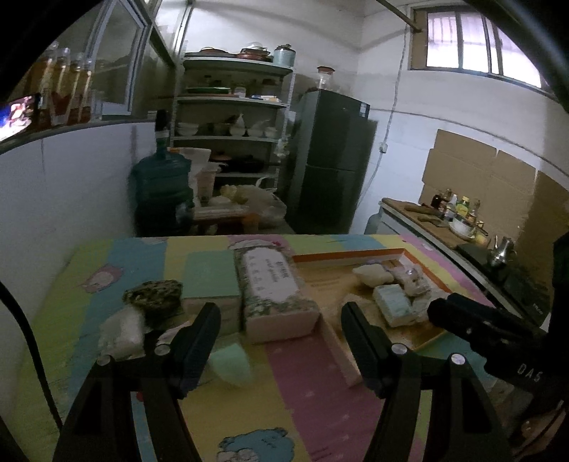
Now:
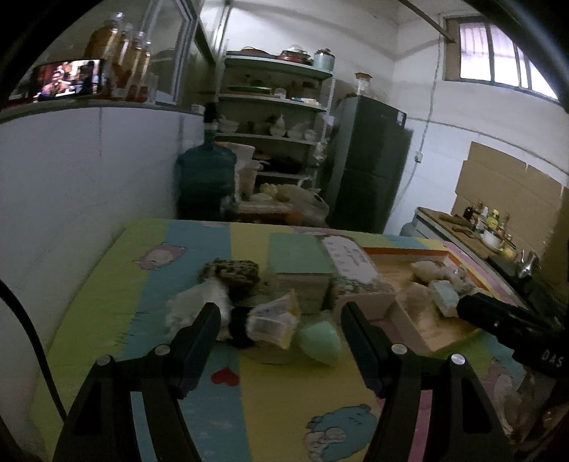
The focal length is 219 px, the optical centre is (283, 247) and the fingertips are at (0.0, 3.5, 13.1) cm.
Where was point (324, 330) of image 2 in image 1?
[233, 353]
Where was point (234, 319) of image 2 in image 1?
[147, 343]
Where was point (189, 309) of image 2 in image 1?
[112, 334]
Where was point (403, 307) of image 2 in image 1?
[331, 323]
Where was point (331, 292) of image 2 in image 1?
[244, 313]
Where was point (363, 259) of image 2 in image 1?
[285, 273]
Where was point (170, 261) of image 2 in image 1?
[111, 283]
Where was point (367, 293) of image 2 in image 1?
[280, 313]
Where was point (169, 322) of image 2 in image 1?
[100, 346]
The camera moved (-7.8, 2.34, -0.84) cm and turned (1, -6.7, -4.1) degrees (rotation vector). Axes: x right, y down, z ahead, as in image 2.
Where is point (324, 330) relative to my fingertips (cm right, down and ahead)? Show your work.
Same point in image 1: (233, 353)
Lens distortion: too large to triangulate
Depth: about 20.4 cm
Right of the camera: about 4.2 cm
Down from the camera: about 8.2 cm
From the fingertips = (right, down, depth) - fingertips = (4.2, 8.2, 20.4) - (0.0, 3.5, 13.1) = (4.2, 4.7, 7.3) cm
Between the fingers? no
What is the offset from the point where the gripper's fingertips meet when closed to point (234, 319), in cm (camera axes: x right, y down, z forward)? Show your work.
Same point in image 1: (147, 343)
Lens distortion: too large to triangulate
Depth: about 20.1 cm
Right of the camera: about -4.7 cm
Down from the camera: about 7.0 cm
From the fingertips = (right, down, depth) - fingertips = (-4.7, 7.0, 20.1) - (0.0, 3.5, 13.1) = (-4.7, 3.5, 7.0) cm
Between the fingers? no
